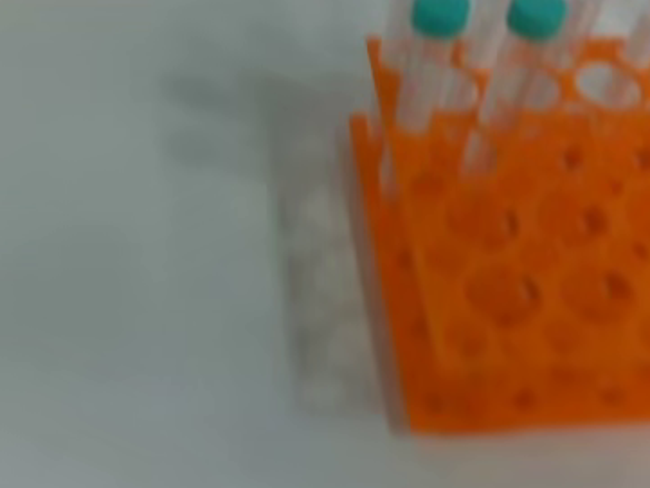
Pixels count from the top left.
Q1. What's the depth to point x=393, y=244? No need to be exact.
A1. around 46 cm

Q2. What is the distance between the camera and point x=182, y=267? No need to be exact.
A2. around 46 cm

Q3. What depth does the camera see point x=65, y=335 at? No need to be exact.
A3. around 43 cm

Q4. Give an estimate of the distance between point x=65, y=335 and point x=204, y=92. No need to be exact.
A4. around 15 cm

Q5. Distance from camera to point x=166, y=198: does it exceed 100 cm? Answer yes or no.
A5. no

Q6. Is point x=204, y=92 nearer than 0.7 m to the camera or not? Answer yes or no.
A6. yes

